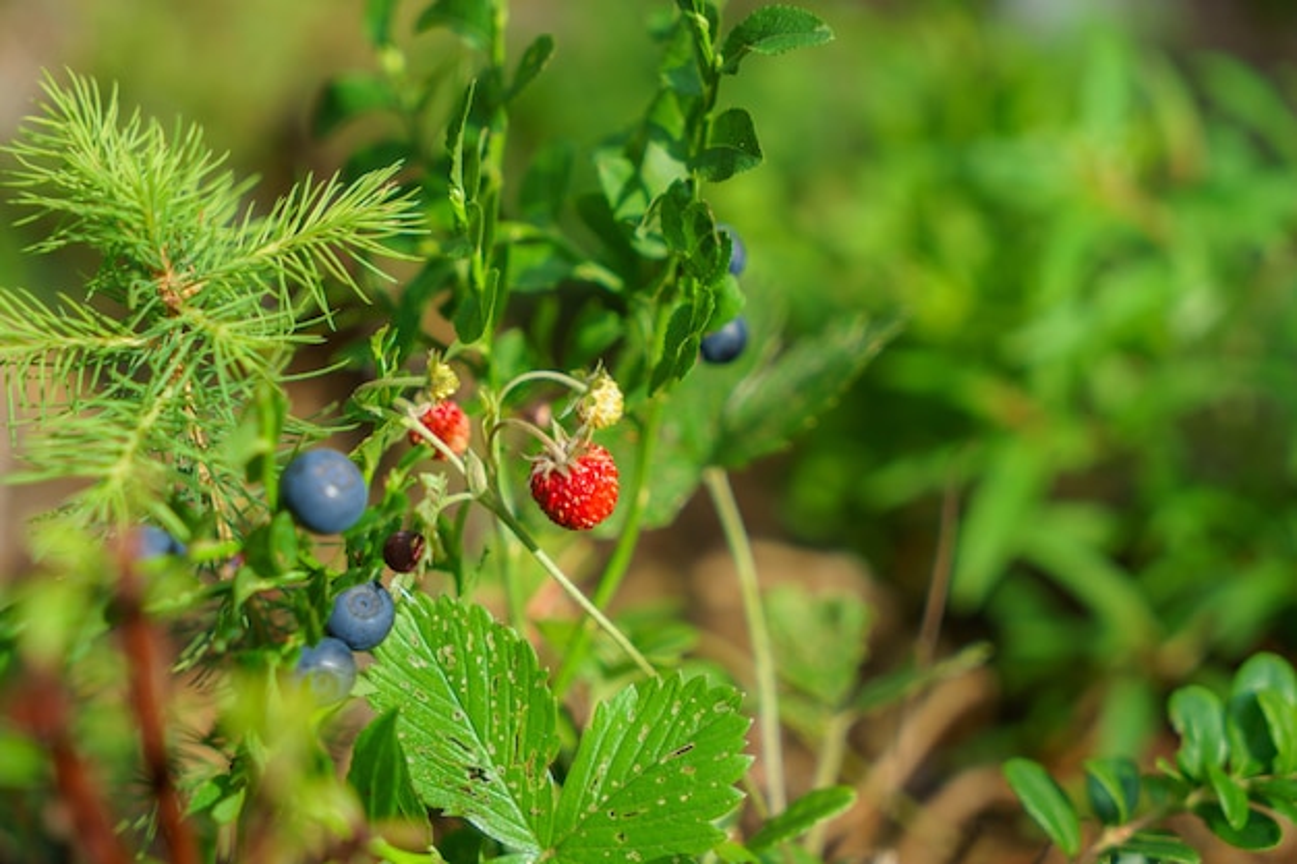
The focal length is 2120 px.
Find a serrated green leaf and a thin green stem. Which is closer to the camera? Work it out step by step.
Serrated green leaf: at (471, 717), depth: about 25.6 cm
Thin green stem: at (753, 632), depth: about 33.1 cm
Comparison: 25.6 < 33.1
Closer to the camera: serrated green leaf
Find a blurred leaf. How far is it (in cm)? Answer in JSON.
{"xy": [794, 390], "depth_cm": 32.4}
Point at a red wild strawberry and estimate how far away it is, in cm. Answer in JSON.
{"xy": [577, 485], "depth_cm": 25.2}
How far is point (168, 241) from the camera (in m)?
0.255
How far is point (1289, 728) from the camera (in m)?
0.277
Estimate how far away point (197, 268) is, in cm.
25.3
